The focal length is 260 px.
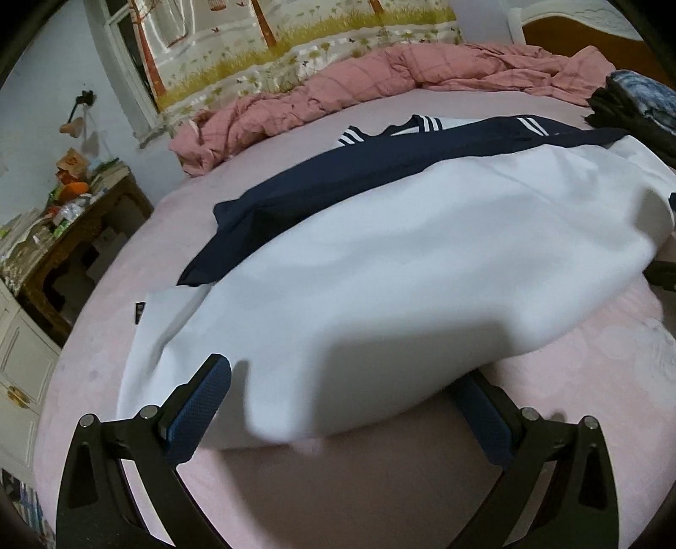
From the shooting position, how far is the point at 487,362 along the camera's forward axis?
91 mm

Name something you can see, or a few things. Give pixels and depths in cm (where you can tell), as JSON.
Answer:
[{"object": "rumpled pink quilt", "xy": [338, 85], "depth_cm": 70.3}, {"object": "bed", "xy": [380, 486], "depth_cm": 8.2}, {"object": "white garment", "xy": [380, 275], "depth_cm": 12.9}, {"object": "pale pink sheet", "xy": [106, 330]}]

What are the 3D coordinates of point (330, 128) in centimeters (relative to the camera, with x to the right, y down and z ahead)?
(-1.5, -38.7, 57.1)

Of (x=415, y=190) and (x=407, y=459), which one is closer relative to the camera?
(x=407, y=459)

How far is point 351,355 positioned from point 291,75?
1.209m

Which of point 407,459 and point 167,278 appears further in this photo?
point 167,278

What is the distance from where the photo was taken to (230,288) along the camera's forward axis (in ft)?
0.539

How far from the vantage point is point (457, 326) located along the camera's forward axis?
0.096 metres

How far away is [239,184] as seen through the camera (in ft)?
1.505

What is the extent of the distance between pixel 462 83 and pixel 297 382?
0.935 m

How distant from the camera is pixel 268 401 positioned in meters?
0.105

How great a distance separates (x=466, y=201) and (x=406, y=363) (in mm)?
106

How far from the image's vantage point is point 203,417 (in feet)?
0.262

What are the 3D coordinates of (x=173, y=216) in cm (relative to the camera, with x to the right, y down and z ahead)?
(-38.1, -15.4, 50.9)

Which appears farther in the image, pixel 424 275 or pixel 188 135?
pixel 188 135

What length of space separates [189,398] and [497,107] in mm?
679

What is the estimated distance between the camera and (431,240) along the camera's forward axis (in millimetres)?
132

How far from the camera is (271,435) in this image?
3.94 inches
